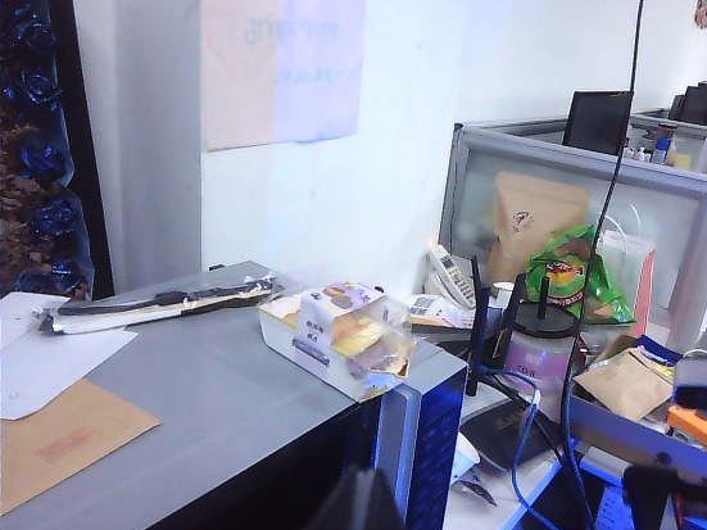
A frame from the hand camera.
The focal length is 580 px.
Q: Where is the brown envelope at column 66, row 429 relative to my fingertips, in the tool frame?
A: left: 230mm / down: 219mm / forward: 215mm
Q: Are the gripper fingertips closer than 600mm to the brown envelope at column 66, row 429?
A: yes
